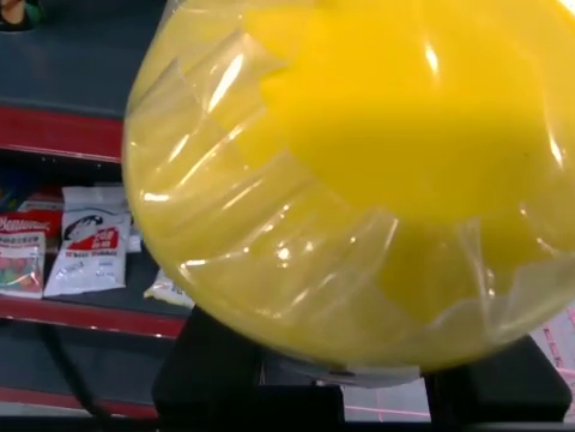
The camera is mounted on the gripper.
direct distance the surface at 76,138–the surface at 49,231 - 0.449 m
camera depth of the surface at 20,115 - 0.388 m
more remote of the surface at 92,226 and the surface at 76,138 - The surface at 92,226
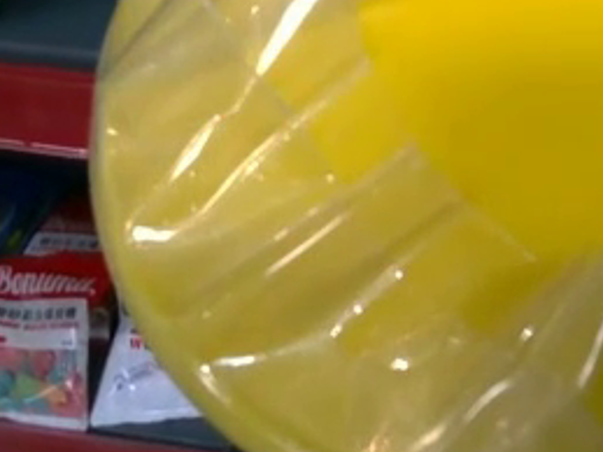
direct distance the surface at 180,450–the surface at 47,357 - 0.153 m
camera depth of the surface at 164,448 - 0.707 m
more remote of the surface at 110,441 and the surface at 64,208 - The surface at 64,208
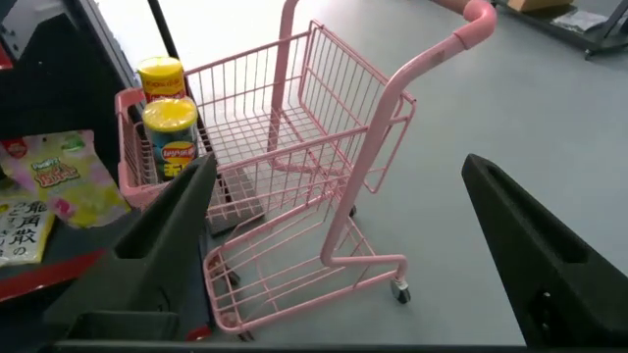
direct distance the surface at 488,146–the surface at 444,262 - 0.758 m
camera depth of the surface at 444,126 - 1.728 m
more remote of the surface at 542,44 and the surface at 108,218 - The surface at 542,44
